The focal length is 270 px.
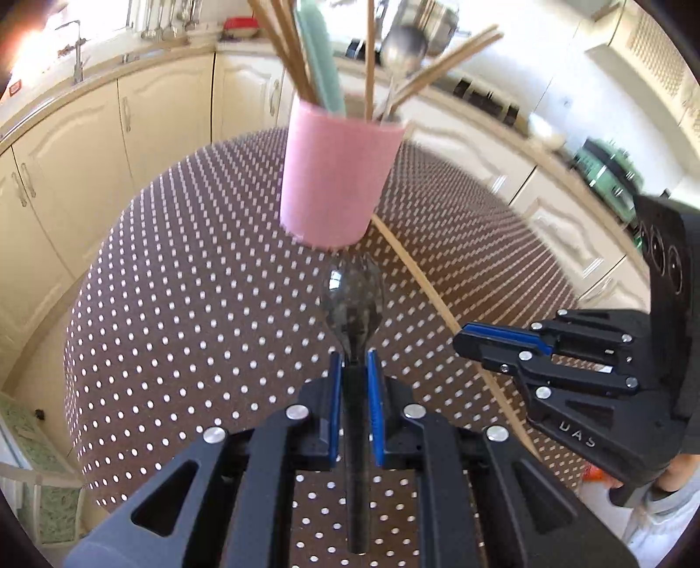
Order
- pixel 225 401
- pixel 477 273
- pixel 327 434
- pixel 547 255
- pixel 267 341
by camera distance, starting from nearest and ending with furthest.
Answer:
pixel 327 434 → pixel 225 401 → pixel 267 341 → pixel 477 273 → pixel 547 255

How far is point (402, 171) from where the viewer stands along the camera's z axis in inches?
13.03

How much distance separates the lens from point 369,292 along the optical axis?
14.1 cm

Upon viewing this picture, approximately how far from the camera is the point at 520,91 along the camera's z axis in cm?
71.8

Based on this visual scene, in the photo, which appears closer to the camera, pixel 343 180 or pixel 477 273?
pixel 343 180

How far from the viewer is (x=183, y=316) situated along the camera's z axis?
15.1cm

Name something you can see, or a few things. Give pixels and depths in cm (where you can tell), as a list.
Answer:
- dark spoon [352, 297]: 13.9 cm
- metal spoon [403, 48]
- chopstick [420, 271]: 22.9 cm
- brown dotted cloth [197, 284]: 16.9 cm
- teal handle [320, 57]
- pink cup [337, 175]: 16.5 cm

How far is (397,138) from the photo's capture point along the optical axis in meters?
0.150

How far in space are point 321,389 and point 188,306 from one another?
11.7 cm

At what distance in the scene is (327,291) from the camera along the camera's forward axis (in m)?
0.146

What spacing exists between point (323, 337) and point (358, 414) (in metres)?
0.069

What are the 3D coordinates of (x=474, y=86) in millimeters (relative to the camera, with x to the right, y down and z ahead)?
(413, -699, 641)

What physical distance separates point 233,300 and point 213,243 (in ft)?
0.189

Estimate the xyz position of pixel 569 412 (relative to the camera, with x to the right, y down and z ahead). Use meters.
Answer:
(0.084, 0.046, 0.071)

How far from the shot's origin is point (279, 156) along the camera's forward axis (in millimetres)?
282

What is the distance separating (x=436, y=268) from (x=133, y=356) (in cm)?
25.0

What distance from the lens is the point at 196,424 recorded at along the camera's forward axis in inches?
4.69

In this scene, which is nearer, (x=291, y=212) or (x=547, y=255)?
(x=291, y=212)
